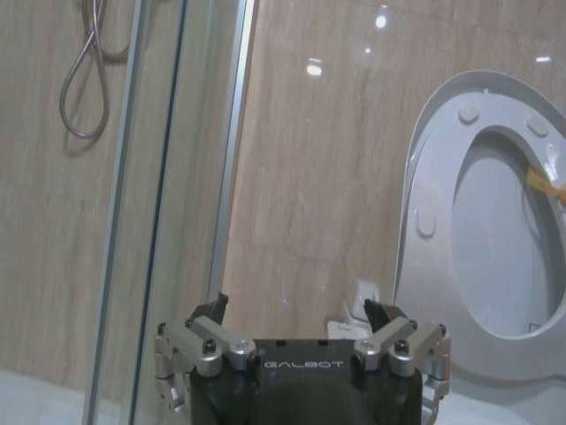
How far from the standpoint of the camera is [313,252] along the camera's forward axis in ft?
2.55

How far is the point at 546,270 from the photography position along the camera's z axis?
0.49 meters

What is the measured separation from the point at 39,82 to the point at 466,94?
1157 millimetres

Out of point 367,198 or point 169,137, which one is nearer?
point 169,137

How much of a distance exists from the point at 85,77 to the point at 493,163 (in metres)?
1.08

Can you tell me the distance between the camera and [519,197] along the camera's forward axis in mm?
525

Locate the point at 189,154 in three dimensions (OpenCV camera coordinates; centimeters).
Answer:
(-19.2, -9.6, 58.9)

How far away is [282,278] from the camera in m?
0.78

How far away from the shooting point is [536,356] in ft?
1.51

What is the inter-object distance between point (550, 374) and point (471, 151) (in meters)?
0.30

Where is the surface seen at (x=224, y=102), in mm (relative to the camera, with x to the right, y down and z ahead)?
(-150, -217, 727)

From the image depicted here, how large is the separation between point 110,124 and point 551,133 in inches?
41.16

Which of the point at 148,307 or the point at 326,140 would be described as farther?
the point at 326,140

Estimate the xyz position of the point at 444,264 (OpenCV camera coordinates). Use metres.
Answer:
(0.257, 0.057, 0.456)

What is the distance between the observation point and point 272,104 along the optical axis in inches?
31.23

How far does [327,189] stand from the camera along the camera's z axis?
77.8 centimetres

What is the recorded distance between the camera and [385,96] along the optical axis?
2.532 feet

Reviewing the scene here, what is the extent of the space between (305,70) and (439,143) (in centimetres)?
40.7

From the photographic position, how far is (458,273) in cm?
51.0

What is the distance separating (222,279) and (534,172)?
0.70m

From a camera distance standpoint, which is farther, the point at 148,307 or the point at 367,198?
the point at 367,198
